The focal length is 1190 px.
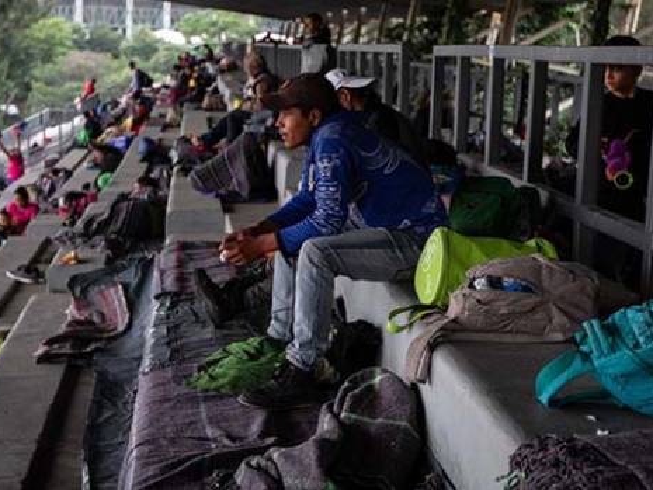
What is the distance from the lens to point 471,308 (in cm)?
415

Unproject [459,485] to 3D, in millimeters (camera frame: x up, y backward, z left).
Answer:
(-764, -3778, -424)

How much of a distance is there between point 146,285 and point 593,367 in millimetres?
5347

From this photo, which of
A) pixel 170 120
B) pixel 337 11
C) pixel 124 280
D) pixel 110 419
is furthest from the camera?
pixel 337 11

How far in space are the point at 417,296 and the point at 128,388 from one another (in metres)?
2.27

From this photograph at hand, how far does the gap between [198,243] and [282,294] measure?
3062 mm

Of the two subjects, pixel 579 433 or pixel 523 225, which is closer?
pixel 579 433

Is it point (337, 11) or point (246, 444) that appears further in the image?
point (337, 11)

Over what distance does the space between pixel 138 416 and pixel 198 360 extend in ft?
2.62

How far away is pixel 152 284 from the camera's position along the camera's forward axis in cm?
814

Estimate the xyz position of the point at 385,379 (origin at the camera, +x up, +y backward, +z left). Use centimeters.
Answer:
(-51, -447, -22)

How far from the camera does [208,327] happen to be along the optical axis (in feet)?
20.8

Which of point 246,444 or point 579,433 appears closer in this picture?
point 579,433

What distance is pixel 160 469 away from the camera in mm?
4216

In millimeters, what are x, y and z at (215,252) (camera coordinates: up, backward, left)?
(-50, -8362, 784)

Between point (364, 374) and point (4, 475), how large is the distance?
1.87 metres

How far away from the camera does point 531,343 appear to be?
4.14 metres

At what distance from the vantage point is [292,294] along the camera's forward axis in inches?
225

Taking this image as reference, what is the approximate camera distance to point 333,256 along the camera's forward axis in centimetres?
492

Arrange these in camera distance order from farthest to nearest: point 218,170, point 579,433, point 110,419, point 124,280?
point 218,170
point 124,280
point 110,419
point 579,433

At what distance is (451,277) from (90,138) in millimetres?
22827

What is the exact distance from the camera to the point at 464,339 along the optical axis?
4131 mm

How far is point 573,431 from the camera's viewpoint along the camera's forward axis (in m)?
3.29
